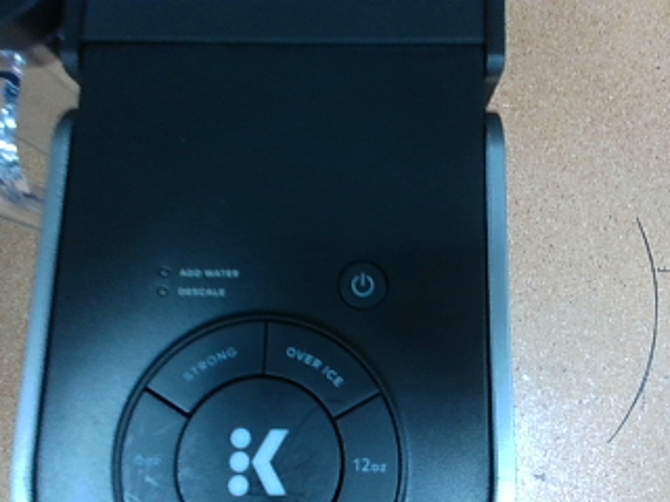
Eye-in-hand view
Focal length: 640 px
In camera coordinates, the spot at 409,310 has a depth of 15.7 centimetres.
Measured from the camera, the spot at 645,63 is 48.5 centimetres away.
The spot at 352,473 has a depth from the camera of 14.9 centimetres.
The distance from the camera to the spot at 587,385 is 44.8 centimetres.
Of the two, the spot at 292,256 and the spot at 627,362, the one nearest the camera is the spot at 292,256.
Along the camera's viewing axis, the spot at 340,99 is 16.9 centimetres out.
